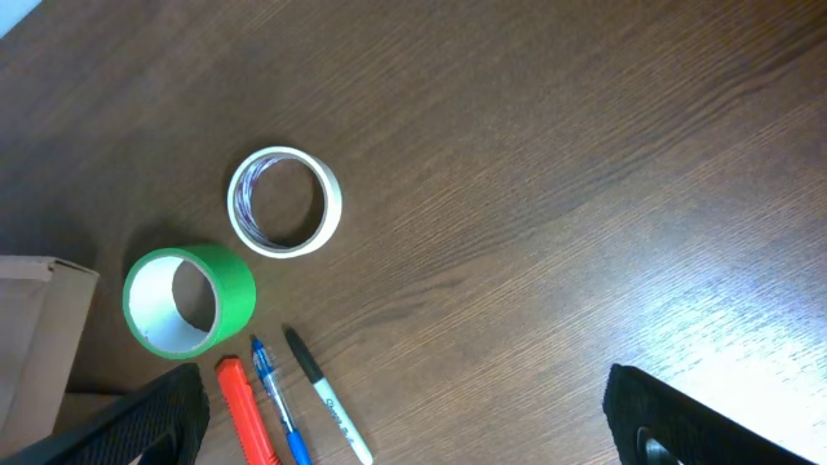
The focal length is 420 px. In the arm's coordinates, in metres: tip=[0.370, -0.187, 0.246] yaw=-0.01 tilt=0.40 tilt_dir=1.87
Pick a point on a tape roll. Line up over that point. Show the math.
Tape roll: pixel (173, 340)
Where the gripper would land: (450, 259)
Gap right in the picture ≈ -0.230 m
Gap up in the picture ≈ -0.071 m
Picture right, in the arm's axes = (cos(yaw), sin(yaw)) = (cos(-0.01), sin(-0.01)) = (1.000, -0.010)
Picture up, in the arm's axes = (-sin(yaw), cos(yaw)) = (0.010, 1.000)
Move = gap right × picture right + gap up × picture up = -0.230 × (1.000, -0.010) + (-0.071) × (0.010, 1.000) = (-0.231, -0.069) m
Target = tip + move = (0.370, -0.187) + (-0.231, -0.069) = (0.139, -0.256) m
Distance to move = √((-0.231)² + (-0.069)²) = 0.241 m
Lined up to begin with (within 0.02 m)? 0.241 ≥ 0.02, so no
